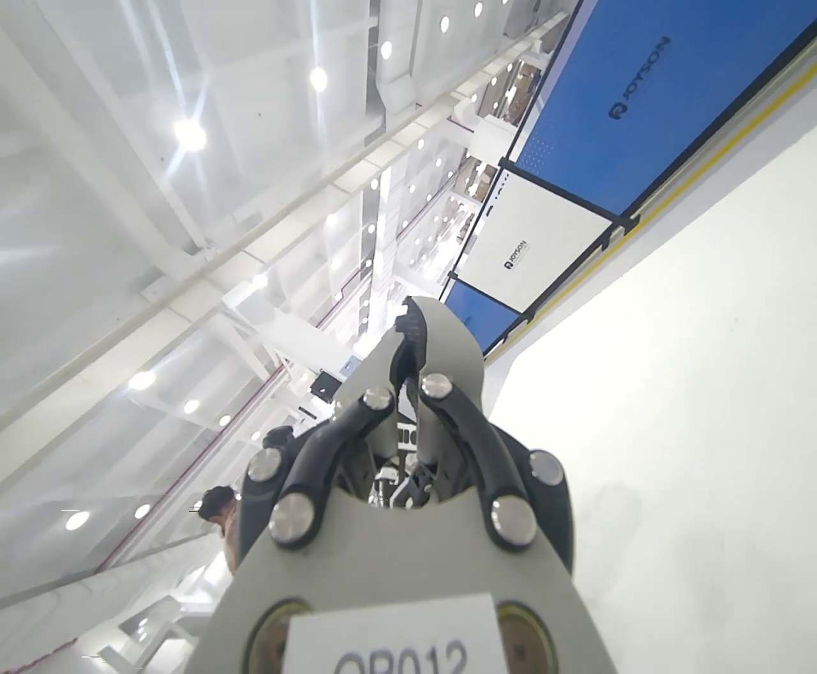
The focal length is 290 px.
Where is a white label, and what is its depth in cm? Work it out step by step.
Pixel: (441, 635)
Opposite edges: (288, 634), (499, 634)
Size in the image = 499 - 288 = 211 px
True size ~ 3.3 cm
Depth = focal length * true size / size in the image = 290 * 3.3 / 211 = 4.5 cm
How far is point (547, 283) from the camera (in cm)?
280.2
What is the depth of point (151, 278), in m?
3.816
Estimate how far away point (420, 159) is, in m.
6.651
